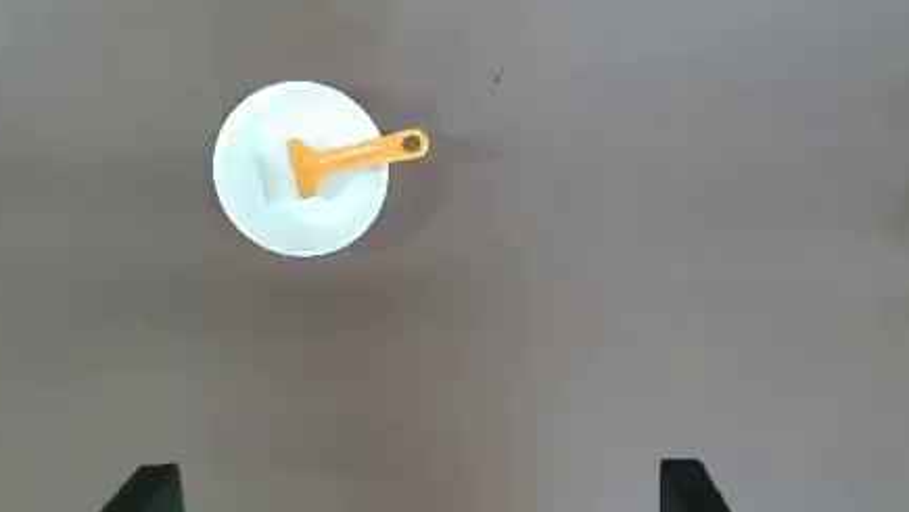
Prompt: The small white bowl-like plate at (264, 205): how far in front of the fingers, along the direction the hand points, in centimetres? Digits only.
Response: 41.7

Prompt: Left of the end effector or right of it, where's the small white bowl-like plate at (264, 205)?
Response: left

